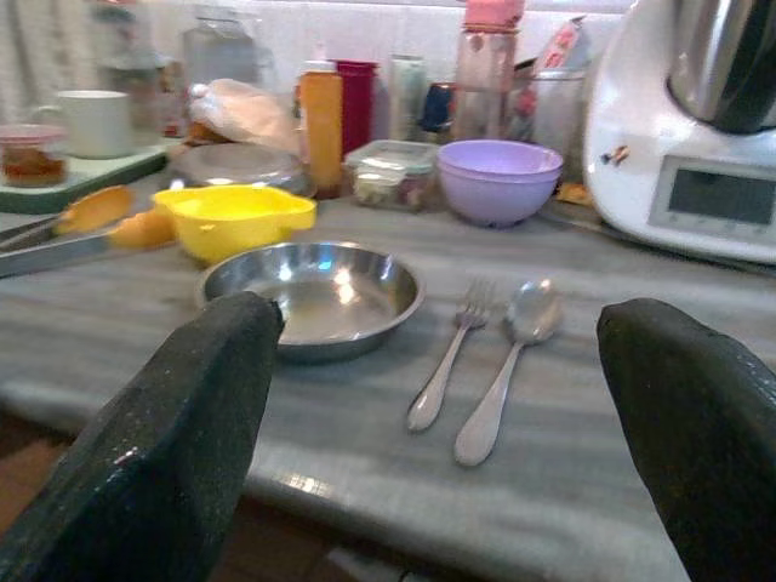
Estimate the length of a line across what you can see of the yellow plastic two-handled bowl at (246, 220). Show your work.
Real size ≈ 12.4 cm
Opposite edges: (174, 227), (315, 215)
Apparent size = √((315 − 174)² + (227 − 215)²) = 142 px
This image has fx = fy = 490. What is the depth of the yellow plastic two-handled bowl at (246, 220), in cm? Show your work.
Depth = focal length × real size ÷ apparent size = 490 × 12.4 ÷ 142 = 42.8 cm
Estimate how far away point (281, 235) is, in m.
0.409
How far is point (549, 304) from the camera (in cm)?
36.7
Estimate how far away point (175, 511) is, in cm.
6.0
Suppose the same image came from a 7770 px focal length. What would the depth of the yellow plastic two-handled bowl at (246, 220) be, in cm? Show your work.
Depth = focal length × real size ÷ apparent size = 7770 × 12.4 ÷ 142 = 678.5 cm
